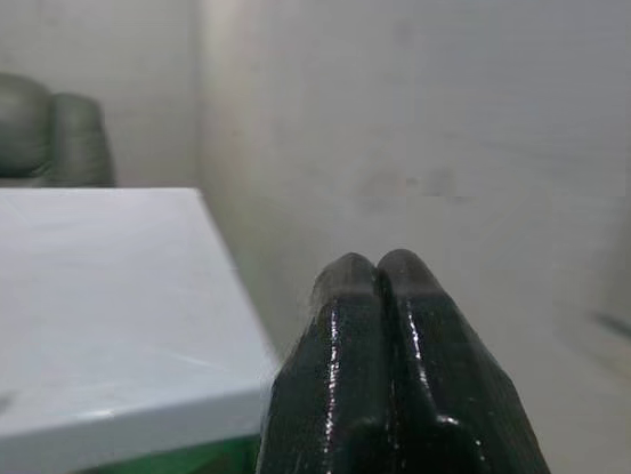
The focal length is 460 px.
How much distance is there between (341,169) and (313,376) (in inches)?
18.69

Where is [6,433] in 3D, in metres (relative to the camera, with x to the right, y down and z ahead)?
(-0.202, 0.128, 0.307)

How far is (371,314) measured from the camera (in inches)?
2.76

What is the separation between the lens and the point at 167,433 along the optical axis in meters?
0.344

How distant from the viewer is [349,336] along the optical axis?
2.58 inches

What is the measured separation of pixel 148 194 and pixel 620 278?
85.6 centimetres

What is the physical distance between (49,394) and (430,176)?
32.9 cm

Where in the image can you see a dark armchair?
[37,126]

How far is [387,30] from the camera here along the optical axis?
41.7 centimetres

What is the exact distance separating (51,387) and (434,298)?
365 millimetres

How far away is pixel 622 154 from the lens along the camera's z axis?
0.211 metres

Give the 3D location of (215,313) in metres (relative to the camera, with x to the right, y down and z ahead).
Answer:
(-0.102, 0.078, 0.473)

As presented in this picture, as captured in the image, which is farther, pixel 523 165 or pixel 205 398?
pixel 205 398

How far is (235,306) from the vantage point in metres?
0.491

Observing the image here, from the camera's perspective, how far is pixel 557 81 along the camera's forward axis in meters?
0.245

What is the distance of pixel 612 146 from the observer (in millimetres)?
216

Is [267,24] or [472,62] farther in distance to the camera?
[267,24]

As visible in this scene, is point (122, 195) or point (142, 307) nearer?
point (142, 307)
